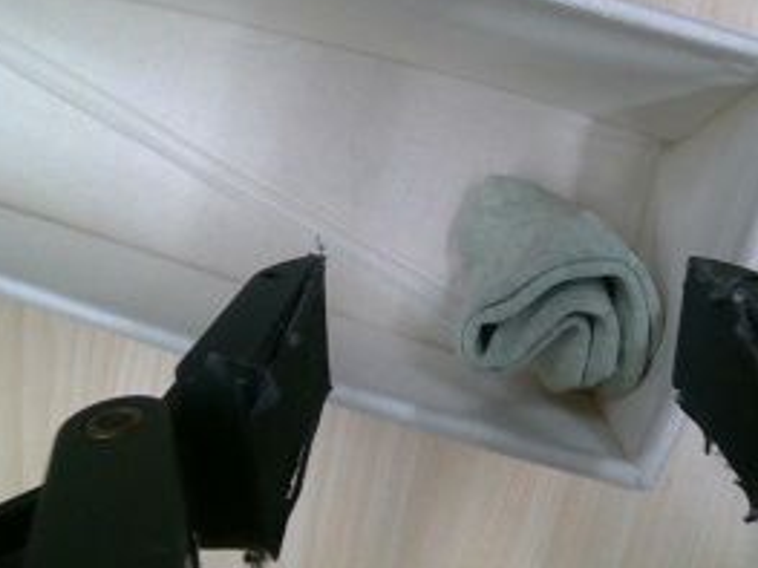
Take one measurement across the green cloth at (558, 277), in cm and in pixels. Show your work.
Real size ≈ 4.4 cm
Endpoints: (533, 370), (578, 209)
Apparent size = √((578 - 533)² + (370 - 209)²) = 167 px
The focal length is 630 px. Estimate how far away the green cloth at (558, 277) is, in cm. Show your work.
Distance = focal length × real size / apparent size = 630 × 4.4 / 167 = 16.6 cm
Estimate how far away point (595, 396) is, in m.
0.173
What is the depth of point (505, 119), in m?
0.237
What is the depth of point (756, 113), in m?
0.150
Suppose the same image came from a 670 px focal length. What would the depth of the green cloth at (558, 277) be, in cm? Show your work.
Distance = focal length × real size / apparent size = 670 × 4.4 / 167 = 17.7 cm
